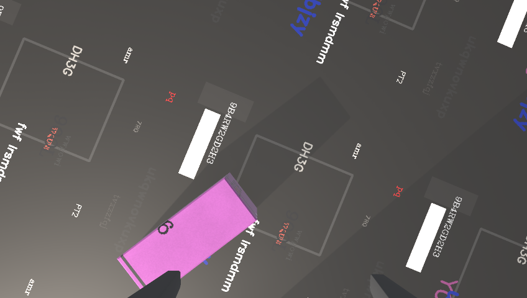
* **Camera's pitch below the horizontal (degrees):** 88
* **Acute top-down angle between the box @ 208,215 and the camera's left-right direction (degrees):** 37
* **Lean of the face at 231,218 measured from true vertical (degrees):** 90
